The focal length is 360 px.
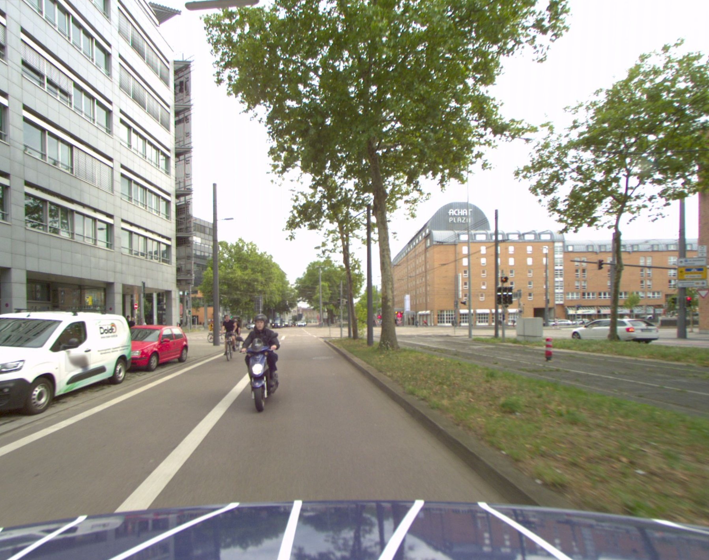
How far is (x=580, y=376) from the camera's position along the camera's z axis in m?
10.7

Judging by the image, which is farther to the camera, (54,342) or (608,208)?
(608,208)

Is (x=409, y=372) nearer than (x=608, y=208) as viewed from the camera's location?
Yes

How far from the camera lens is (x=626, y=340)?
71.2 feet

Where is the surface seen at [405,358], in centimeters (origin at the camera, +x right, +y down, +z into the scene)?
(160, 265, 1217)

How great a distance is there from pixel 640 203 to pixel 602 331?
702 cm

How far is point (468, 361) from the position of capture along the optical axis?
1435 centimetres

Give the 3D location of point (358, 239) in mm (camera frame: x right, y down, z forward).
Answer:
(31, -2555, 24415)

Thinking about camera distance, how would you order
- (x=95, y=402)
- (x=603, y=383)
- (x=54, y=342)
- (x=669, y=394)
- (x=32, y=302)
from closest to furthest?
(x=54, y=342)
(x=95, y=402)
(x=669, y=394)
(x=603, y=383)
(x=32, y=302)

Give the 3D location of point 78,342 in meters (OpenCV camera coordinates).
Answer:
(-5.89, 1.28, 6.70)

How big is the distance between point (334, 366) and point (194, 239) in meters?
20.0

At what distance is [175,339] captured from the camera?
1205cm

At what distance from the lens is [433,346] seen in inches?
877

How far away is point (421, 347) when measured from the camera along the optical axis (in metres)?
21.1

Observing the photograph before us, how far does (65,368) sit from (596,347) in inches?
798

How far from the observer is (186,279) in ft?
83.9

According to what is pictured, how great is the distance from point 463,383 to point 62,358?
26.7 ft

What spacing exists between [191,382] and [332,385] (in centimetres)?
398

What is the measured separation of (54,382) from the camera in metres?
5.64

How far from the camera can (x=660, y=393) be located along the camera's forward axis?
838cm

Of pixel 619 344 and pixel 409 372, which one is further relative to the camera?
pixel 619 344

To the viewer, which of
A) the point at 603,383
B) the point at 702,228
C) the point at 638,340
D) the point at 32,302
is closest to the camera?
the point at 603,383

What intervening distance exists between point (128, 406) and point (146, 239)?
18.9 m
